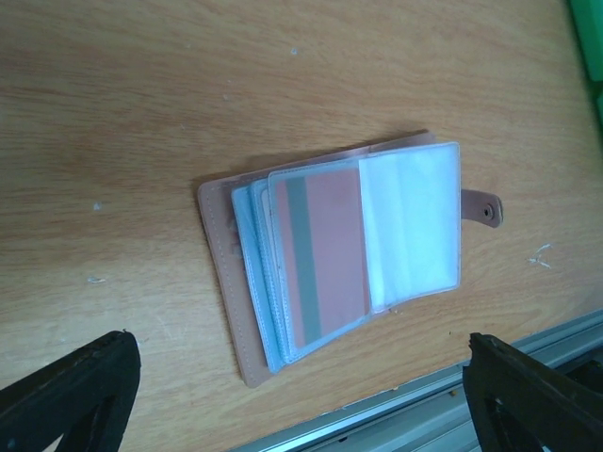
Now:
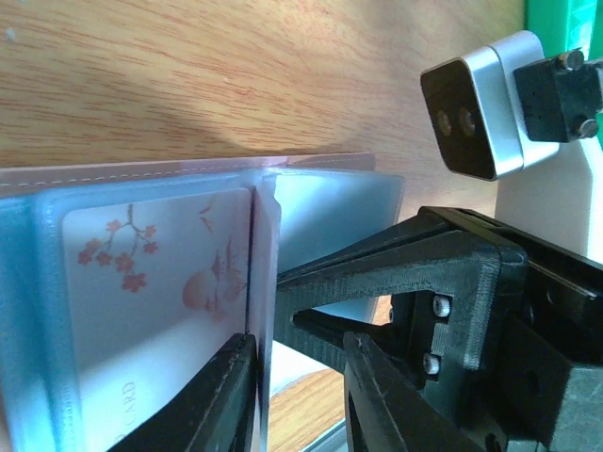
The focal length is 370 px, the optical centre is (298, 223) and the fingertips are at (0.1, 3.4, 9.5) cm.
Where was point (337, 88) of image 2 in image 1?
[393, 105]
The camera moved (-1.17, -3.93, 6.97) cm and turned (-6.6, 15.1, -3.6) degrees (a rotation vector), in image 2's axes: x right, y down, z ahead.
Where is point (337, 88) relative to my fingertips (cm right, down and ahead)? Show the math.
Match in image 1: (393, 105)
Lens distortion: small
Corrected for the turn = (393, 105) rotated by (6.6, -15.1, 3.6) degrees = (304, 64)
Shift in x = 304 - 337 = -33 px
Pixels from centre = 304 - 298 = 6 px
Depth = (focal length · move right - pixels from centre · move ahead) / shift = (370 · (-1.17) - 6 · 6.97) / (-33) = (-432.9 - 41.82) / (-33) = -474.72 / (-33) = 14.4 cm
Right of the camera = (x - centre x) · depth / focal length = (337 - 298) · 14.4 / 370 = 1.5 cm
Down from the camera = (y - centre y) · depth / focal length = (88 - 223) · 14.4 / 370 = -5.3 cm
Offset = (right, down, depth) - fingertips = (1.5, -5.3, 14.4) - (0.1, 3.4, 9.5) = (1.4, -8.7, 4.9) cm
Between the fingers? no
